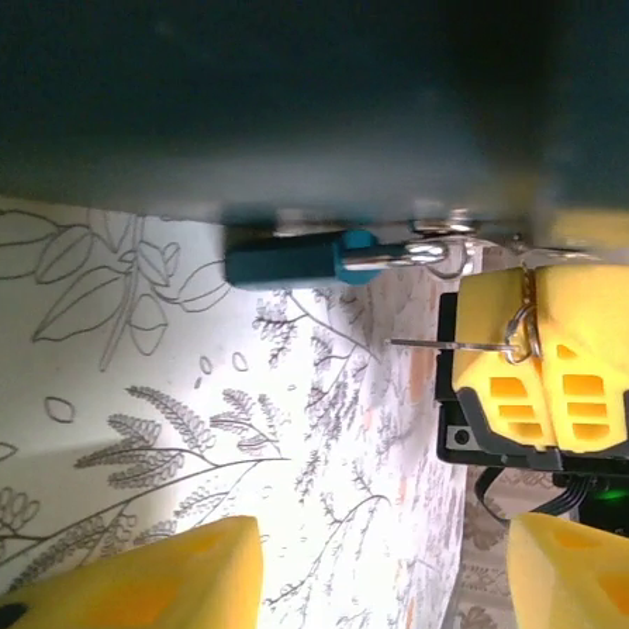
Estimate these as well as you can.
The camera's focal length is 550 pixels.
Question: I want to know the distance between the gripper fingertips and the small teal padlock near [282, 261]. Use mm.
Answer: 54 millimeters

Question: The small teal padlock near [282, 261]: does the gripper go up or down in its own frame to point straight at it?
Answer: up

